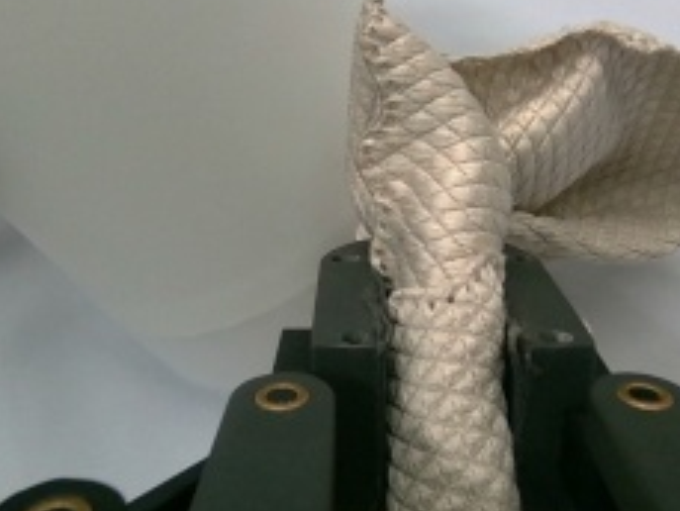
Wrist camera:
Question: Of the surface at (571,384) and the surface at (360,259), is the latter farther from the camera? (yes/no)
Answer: Yes.

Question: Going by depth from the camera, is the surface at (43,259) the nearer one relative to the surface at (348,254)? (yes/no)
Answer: No.

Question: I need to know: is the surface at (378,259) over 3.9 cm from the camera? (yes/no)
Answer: Yes.

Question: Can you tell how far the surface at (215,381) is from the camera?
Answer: Roughly 17 cm.

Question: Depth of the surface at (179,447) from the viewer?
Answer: Roughly 16 cm.

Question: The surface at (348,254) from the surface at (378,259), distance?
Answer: Roughly 1 cm.

